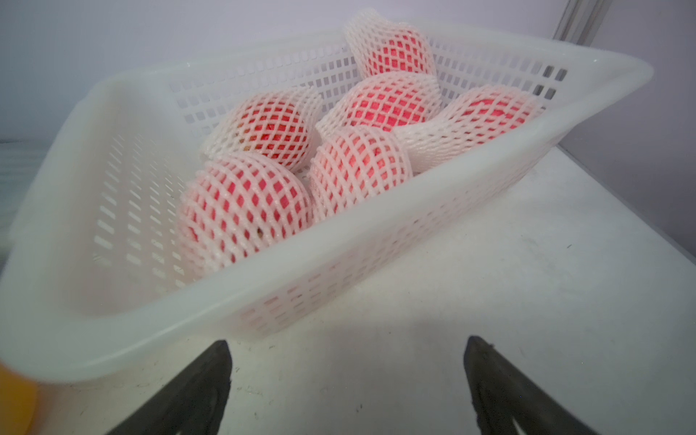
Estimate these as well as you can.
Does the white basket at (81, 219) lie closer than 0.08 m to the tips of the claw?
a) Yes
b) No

b

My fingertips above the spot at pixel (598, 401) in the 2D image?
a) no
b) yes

b

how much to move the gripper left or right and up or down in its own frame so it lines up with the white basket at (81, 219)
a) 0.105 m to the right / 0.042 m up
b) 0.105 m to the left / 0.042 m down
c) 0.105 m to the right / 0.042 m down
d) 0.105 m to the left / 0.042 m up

d

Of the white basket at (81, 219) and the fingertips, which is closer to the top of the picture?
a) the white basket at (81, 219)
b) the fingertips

a

